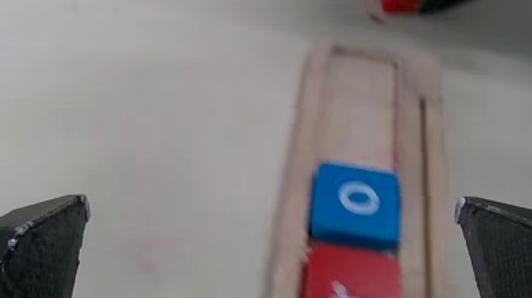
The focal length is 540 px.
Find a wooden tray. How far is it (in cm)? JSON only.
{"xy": [369, 106], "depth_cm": 23.9}
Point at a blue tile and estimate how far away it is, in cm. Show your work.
Location: (356, 201)
Endpoints: (312, 200), (398, 212)
Size in the image = √((398 − 312)² + (212 − 200)²) = 87 px
Physical size ≈ 3.1 cm
Depth = focal length × physical size / size in the image = 540 × 3.1 / 87 = 19.2 cm
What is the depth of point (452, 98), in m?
0.244
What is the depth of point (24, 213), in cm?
8.7
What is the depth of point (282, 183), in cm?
21.3
